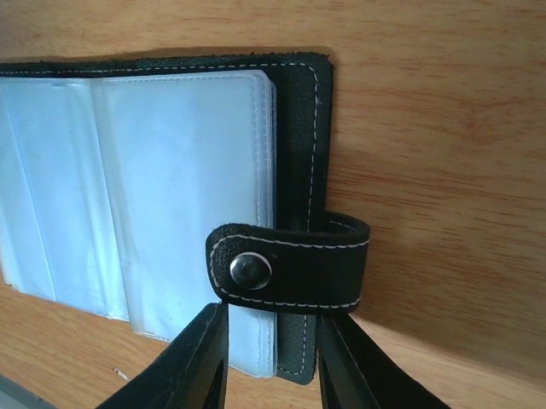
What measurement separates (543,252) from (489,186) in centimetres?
2.0

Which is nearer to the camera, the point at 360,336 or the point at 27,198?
the point at 360,336

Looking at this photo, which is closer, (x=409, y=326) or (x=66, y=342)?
(x=409, y=326)

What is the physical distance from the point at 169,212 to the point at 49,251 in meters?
0.074

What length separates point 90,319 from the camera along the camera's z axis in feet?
0.528

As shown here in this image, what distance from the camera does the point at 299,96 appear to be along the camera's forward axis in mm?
86

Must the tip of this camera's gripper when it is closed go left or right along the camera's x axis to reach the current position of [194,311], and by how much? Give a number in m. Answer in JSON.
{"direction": "left", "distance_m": 0.028}

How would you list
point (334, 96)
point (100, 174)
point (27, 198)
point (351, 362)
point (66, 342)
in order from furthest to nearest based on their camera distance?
point (66, 342) → point (27, 198) → point (100, 174) → point (334, 96) → point (351, 362)

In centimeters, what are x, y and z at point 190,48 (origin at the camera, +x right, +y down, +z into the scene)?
(-2.3, -4.4, 9.7)

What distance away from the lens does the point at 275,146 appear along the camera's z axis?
9.0cm

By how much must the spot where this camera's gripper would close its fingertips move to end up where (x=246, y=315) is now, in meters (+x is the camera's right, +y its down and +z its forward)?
(-0.008, 0.004, 0.015)

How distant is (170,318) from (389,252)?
0.269 ft

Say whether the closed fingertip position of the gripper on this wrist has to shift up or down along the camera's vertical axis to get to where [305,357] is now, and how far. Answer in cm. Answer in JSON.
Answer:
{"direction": "down", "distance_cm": 1.9}

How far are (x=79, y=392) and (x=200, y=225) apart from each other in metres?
0.157

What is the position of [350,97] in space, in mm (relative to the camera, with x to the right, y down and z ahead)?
(20, -26, 83)

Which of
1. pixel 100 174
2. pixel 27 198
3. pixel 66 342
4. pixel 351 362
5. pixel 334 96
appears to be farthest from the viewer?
pixel 66 342

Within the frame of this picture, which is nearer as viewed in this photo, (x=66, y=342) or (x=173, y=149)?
(x=173, y=149)

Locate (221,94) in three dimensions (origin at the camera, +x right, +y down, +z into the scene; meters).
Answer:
(-0.013, -0.029, 0.091)

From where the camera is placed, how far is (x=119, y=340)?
0.156 metres

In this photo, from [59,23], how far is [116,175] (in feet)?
0.183

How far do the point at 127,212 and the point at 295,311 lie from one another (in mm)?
71

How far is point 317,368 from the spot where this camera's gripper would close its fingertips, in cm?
3.7

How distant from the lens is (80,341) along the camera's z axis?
171 millimetres

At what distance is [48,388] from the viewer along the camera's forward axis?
203 mm

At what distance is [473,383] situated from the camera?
93 mm

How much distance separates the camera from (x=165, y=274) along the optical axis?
11.9cm

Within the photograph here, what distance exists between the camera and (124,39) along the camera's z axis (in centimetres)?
10.5
